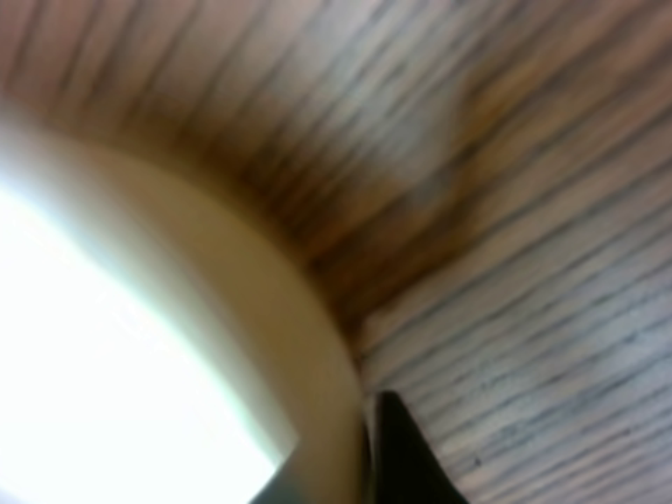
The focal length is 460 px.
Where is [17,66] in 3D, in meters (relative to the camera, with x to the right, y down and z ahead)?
(-0.076, -0.045, 0.112)

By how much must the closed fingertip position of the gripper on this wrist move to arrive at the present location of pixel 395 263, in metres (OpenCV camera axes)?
(0.010, -0.032, 0.012)

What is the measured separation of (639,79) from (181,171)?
9.9 centimetres

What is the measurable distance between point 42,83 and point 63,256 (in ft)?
0.145

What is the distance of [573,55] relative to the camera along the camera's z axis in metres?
0.083

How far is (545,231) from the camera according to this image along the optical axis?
0.096m

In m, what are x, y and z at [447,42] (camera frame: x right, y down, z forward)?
(0.022, -0.041, 0.088)

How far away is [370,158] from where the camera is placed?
0.326ft

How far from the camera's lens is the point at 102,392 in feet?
0.453

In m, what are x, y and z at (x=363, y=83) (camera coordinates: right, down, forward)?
(0.006, -0.035, 0.094)

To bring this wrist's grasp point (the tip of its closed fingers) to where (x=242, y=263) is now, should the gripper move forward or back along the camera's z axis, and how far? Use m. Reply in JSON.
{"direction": "forward", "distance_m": 0.019}

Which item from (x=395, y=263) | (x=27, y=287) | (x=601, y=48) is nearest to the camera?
(x=601, y=48)

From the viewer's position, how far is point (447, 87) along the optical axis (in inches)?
3.57

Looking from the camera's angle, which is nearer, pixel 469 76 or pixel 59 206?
pixel 469 76

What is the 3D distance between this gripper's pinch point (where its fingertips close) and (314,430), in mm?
23

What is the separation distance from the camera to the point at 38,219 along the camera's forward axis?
0.123 metres

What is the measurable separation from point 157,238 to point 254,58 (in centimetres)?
5.1

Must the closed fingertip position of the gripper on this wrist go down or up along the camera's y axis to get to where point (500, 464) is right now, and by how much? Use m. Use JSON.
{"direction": "down", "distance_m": 0.023}

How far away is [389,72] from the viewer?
0.092 m

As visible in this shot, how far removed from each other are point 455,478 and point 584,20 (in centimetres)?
11.6

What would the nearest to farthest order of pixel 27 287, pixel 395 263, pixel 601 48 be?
pixel 601 48 < pixel 395 263 < pixel 27 287

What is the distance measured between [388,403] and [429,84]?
63mm

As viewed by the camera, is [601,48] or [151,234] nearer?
[601,48]

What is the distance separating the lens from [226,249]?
11.4 cm

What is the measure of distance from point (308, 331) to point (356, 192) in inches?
1.49

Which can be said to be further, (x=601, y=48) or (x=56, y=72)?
(x=56, y=72)

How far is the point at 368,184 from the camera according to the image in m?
0.101
